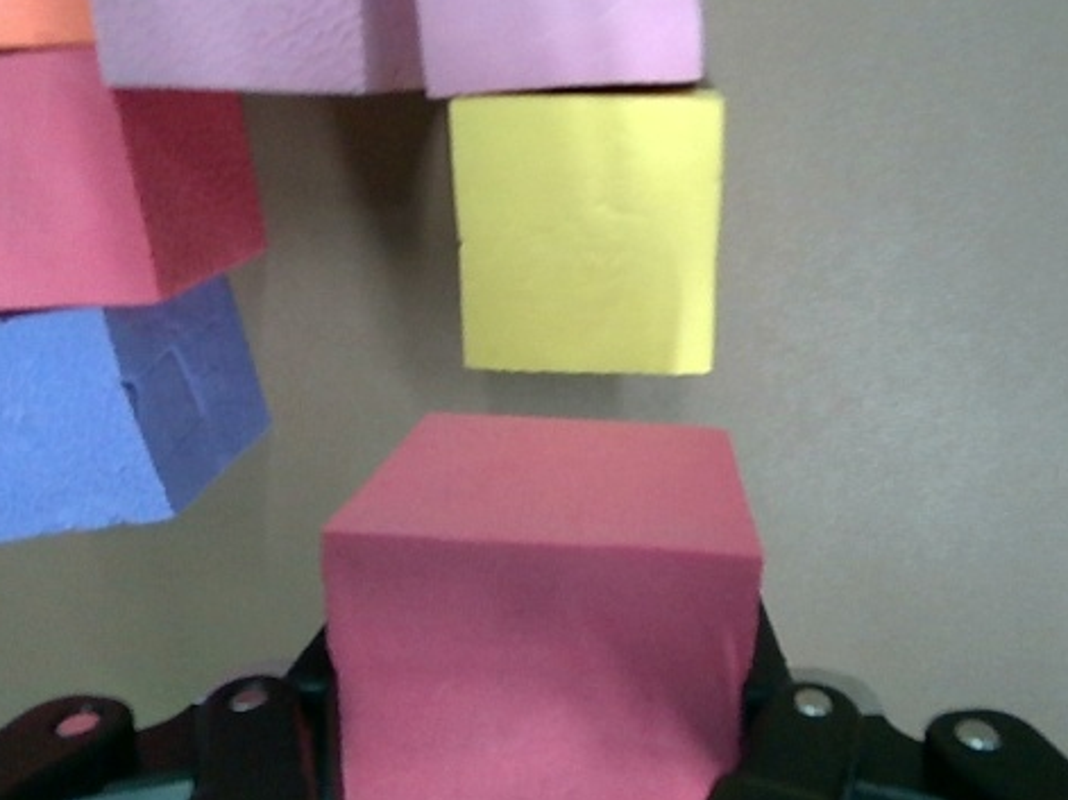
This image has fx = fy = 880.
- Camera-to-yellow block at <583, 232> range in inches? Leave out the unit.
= 7.6
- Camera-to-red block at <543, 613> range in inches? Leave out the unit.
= 4.6
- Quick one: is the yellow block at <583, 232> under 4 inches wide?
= yes
